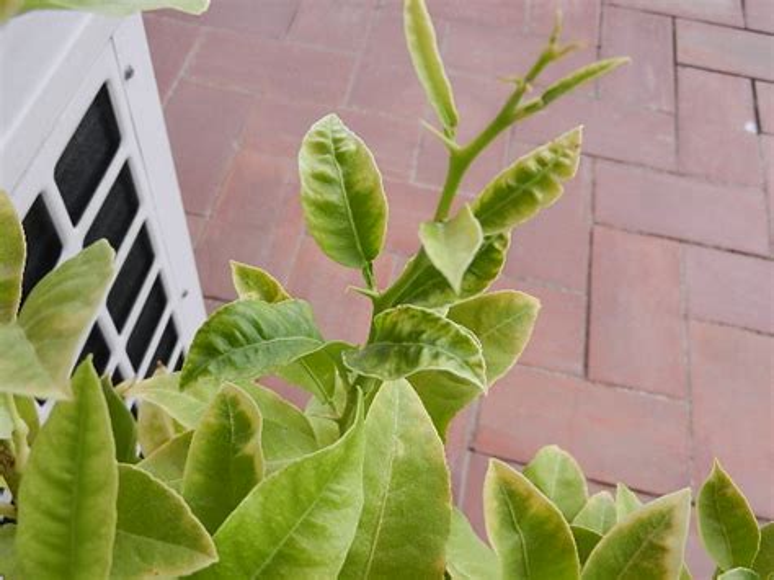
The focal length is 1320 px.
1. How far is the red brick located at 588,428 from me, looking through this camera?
131 cm
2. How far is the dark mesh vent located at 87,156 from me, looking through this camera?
76 cm
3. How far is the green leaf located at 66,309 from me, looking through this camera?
48 cm
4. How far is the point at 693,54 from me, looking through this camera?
174 cm
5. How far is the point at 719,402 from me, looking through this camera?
134 cm
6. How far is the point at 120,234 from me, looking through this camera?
84 cm
